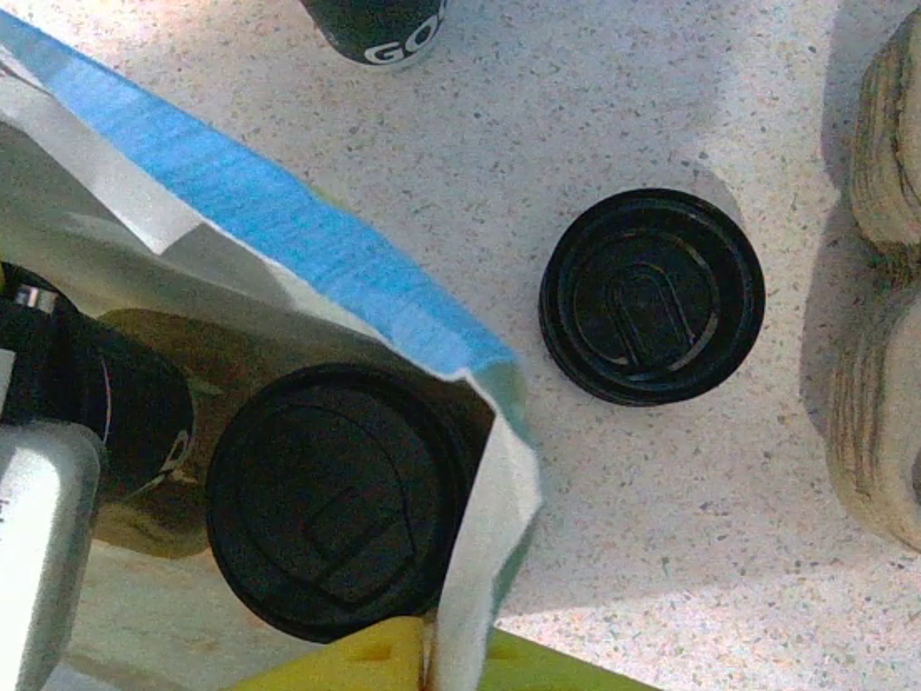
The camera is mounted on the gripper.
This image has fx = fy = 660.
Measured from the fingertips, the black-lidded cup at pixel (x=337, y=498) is 11 cm away.
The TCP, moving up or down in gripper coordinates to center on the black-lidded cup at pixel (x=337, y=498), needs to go 4 cm down.
